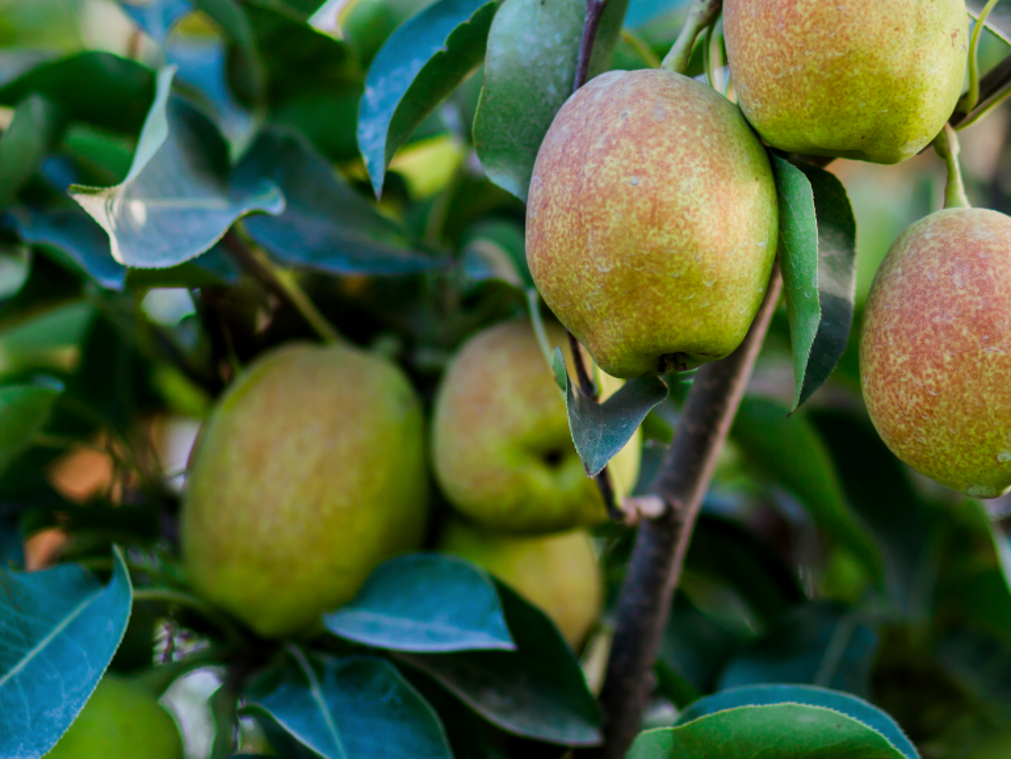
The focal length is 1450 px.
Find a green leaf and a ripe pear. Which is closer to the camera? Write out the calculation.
Green leaf: pixel (544, 50), depth ≈ 38.8 cm
Ripe pear: pixel (653, 223), depth ≈ 32.6 cm
Compare the depths: 32.6 < 38.8
Closer: ripe pear
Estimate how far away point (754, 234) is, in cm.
33.7
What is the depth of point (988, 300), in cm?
33.5
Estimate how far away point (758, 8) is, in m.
0.340
